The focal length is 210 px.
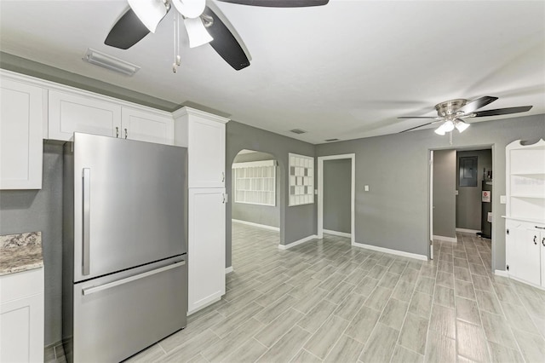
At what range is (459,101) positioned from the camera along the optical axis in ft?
8.40

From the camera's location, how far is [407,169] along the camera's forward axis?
168 inches

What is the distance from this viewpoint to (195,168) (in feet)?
7.93

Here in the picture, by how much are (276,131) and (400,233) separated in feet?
10.9

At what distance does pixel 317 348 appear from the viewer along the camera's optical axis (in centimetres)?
193

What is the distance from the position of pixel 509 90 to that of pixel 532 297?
2655 mm

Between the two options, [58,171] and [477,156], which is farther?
[477,156]

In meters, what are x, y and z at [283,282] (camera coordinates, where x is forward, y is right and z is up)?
(3.18, 0.16, -1.53)

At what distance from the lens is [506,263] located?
3.31m

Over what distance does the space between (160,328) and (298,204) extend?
142 inches

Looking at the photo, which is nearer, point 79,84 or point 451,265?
point 79,84

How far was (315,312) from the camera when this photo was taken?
2.46 metres

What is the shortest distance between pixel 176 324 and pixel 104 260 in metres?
0.99

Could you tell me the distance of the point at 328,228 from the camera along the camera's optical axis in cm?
625

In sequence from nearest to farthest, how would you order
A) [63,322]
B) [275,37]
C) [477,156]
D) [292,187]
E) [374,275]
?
[275,37], [63,322], [374,275], [292,187], [477,156]

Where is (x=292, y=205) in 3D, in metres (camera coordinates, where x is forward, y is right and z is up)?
(4.88, 0.47, -0.57)

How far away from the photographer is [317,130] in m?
4.21

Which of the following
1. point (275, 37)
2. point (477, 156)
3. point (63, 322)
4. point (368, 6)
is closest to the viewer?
point (368, 6)

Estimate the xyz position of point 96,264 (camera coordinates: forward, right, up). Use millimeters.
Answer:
(1632, -1371, -647)

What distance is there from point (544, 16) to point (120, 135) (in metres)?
3.41

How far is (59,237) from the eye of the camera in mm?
1989

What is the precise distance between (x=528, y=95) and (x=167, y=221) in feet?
13.9

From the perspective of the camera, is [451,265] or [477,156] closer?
[451,265]
